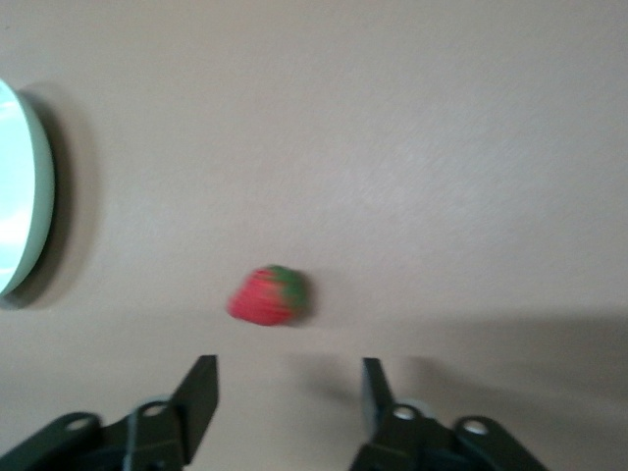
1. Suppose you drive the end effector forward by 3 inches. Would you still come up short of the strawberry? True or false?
false
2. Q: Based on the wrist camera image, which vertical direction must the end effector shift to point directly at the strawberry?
up
